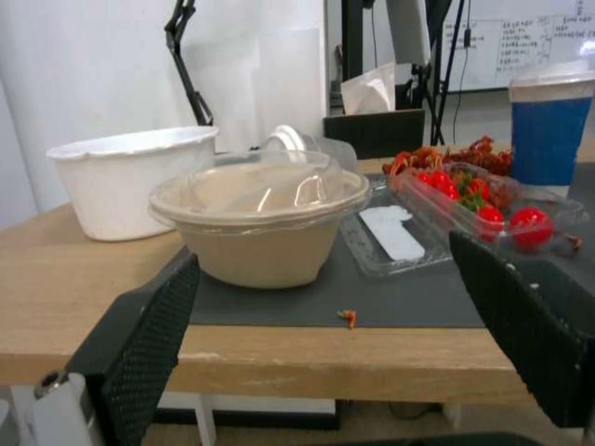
Which of the surface at [296, 142] or the surface at [297, 358] is the shorter distance from the camera?
The surface at [297, 358], I think.
How far is the surface at [169, 317] away from the surface at [297, 358]? Roughly is fine.
It's about 12 centimeters.
Where along the depth axis is the surface at [224, 310], counting from the camera? Roughly is fine.
Depth: 25 centimeters.
What distance is the surface at [169, 317] from the camera at? Roughly is fine.
Maybe 9 centimeters.
I want the one farther from the camera, the surface at [468, 43] or the surface at [160, 376].
The surface at [468, 43], it's more distant.
From where this photo was taken, how far away is the surface at [208, 369]? Roughly is fine.
Around 20 centimeters.
